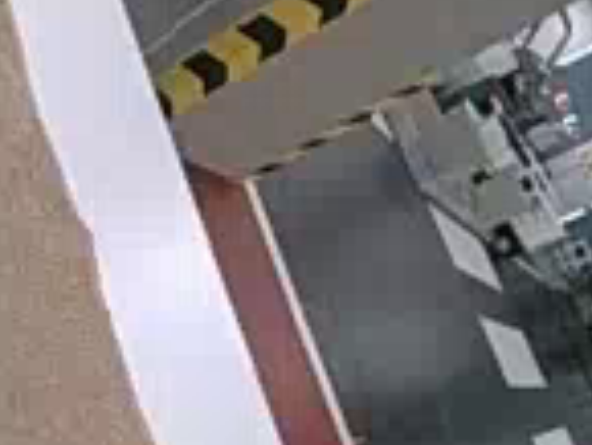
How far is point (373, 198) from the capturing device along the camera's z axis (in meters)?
5.359

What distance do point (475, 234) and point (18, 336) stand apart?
8.179 m

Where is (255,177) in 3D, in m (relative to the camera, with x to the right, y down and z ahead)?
(-0.170, -0.172, 3.480)

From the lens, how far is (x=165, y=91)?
249.9 centimetres

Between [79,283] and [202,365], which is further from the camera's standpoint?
[202,365]

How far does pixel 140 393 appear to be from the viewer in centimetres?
45.5

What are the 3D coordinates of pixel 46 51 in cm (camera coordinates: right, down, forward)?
(-15.4, -10.5, 53.7)

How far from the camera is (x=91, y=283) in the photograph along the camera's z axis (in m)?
0.436

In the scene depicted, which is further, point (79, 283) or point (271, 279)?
point (271, 279)

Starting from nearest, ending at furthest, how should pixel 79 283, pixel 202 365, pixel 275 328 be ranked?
pixel 79 283 < pixel 202 365 < pixel 275 328

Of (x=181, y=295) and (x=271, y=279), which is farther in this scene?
(x=271, y=279)

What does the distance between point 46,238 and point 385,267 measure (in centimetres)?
447.1

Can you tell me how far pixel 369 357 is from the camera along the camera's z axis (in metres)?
3.841

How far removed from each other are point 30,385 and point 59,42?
10.51 inches

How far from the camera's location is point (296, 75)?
2.635 metres

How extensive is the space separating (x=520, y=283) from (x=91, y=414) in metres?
9.629

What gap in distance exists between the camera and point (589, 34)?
1304.3 centimetres

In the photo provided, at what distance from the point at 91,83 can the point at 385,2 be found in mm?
1961

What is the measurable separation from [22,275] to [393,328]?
4.051m

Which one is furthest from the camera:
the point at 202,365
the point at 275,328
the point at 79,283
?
the point at 275,328

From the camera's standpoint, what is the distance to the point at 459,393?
4.958 metres

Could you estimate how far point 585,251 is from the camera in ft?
44.261

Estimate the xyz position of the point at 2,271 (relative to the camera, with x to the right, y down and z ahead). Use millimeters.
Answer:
(-131, 22, 383)
